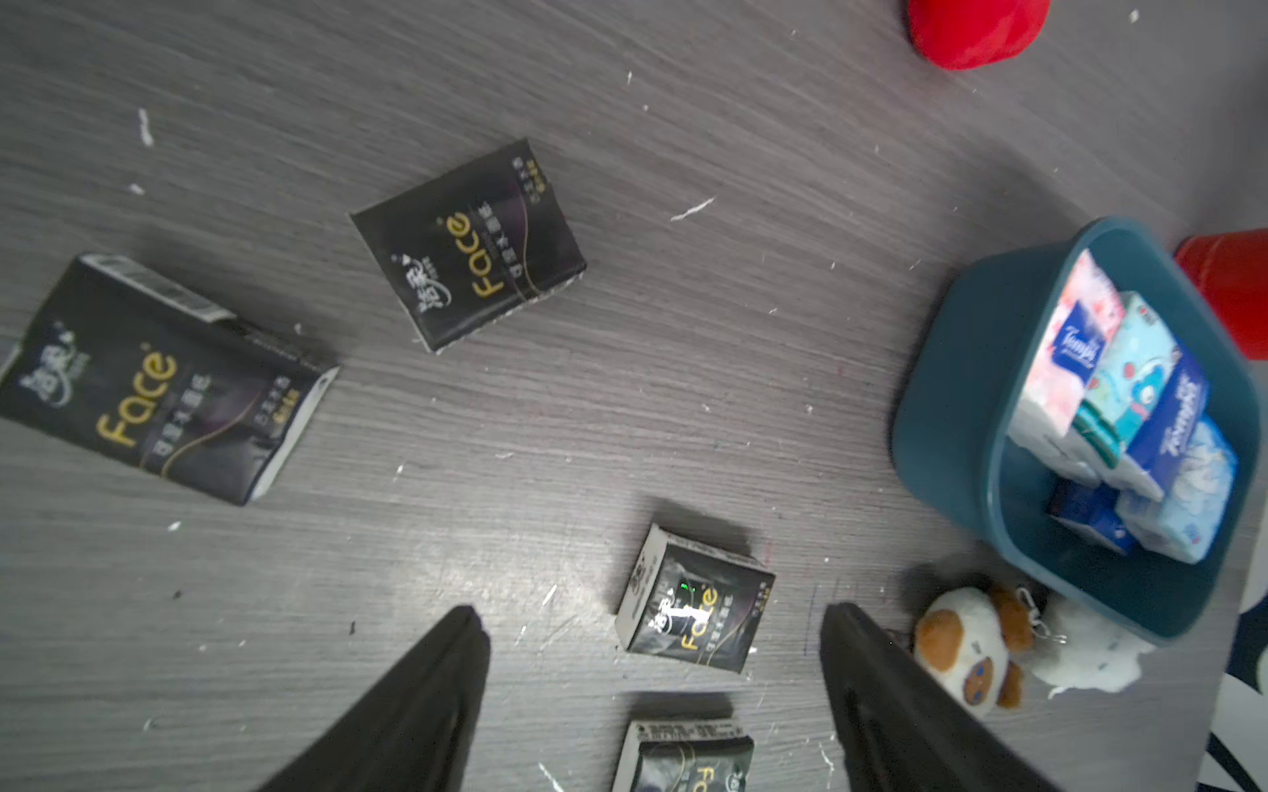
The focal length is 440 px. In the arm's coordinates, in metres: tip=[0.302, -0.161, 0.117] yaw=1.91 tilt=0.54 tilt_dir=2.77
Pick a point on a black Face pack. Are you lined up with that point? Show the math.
Black Face pack: pixel (142, 375)
Going straight down, the gripper lands at: (557, 492)
Error right in the image ≈ -0.118 m
Error up in the image ≈ 0.051 m
Image right, in the arm's axes = (cos(yaw), sin(yaw)) = (cos(1.91), sin(1.91)) = (-0.333, 0.943)
Image up, in the arm's axes = (-sin(yaw), cos(yaw)) = (-0.943, -0.333)
Move = error right × image right + error up × image up = -0.118 × (-0.333, 0.943) + 0.051 × (-0.943, -0.333) = (-0.009, -0.128) m
Target = tip + move = (0.302, -0.161) + (-0.009, -0.128) = (0.293, -0.289) m
Length of the move = √((-0.009)² + (-0.128)²) = 0.128 m
Lined up (within 0.02 m)? 0.128 ≥ 0.02, so no
